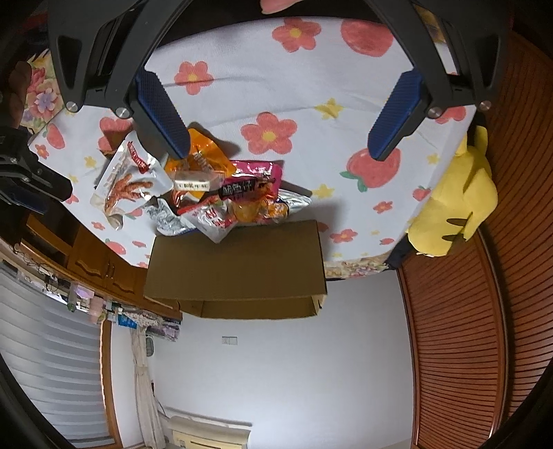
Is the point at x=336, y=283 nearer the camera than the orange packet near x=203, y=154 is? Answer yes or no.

no

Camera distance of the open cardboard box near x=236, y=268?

0.303 m

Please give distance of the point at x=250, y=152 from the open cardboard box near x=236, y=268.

0.170 m

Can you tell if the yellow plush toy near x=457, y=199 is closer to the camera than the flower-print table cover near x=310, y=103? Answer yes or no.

no

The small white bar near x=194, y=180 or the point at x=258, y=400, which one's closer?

the small white bar near x=194, y=180

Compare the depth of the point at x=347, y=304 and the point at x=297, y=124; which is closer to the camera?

the point at x=297, y=124

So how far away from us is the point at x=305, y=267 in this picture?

0.291 m

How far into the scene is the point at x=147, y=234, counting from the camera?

0.361 m

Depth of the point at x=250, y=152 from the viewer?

0.220 m

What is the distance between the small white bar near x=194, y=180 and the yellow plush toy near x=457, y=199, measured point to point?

0.643 m

